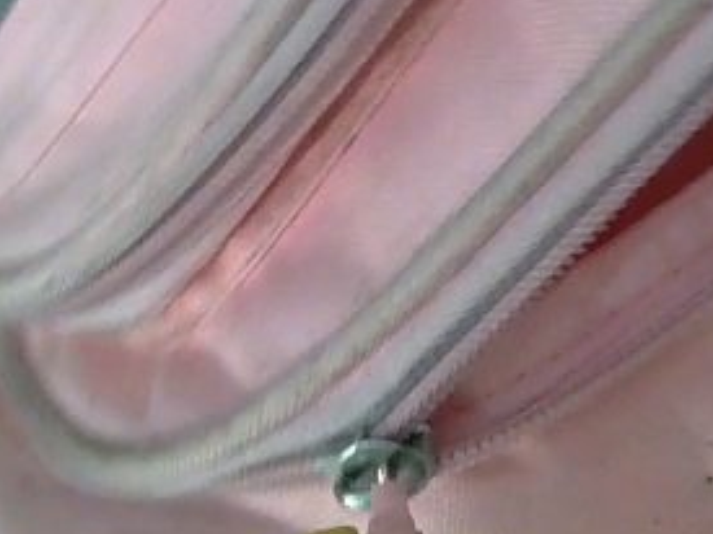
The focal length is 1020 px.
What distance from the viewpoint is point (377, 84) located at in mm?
125

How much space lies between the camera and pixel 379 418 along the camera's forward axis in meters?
0.117

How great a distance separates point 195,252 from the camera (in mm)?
141

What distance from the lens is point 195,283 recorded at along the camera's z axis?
14.4 cm

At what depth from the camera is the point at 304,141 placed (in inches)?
5.14

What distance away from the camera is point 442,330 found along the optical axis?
0.371 feet

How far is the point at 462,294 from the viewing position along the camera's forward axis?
0.111 m

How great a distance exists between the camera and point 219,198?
0.447 ft

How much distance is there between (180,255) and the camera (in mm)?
142
